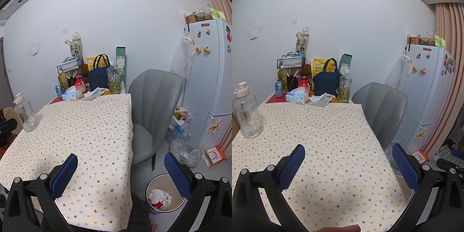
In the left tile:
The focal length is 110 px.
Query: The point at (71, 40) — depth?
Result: The camera is 0.899 metres from the point at (71, 40).
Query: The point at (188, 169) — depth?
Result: The camera is 0.070 metres from the point at (188, 169).
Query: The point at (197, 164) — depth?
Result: The camera is 0.792 metres from the point at (197, 164).
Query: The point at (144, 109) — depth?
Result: The camera is 0.849 metres from the point at (144, 109).
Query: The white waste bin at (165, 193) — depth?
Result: The camera is 0.586 metres from the white waste bin at (165, 193).
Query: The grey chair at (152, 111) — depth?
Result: The camera is 0.778 metres from the grey chair at (152, 111).
